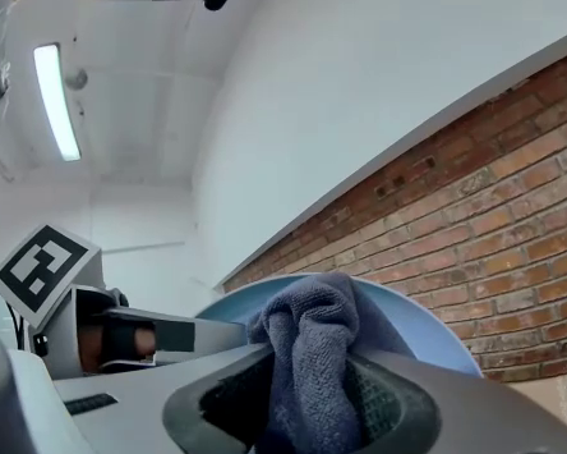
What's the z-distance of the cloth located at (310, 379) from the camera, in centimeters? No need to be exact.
Measured from the camera, the cloth located at (310, 379) is 7 cm away.

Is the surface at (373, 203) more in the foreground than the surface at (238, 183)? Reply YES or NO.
YES

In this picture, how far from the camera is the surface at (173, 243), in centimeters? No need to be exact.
The z-distance from the camera to the surface at (173, 243) is 284 cm.

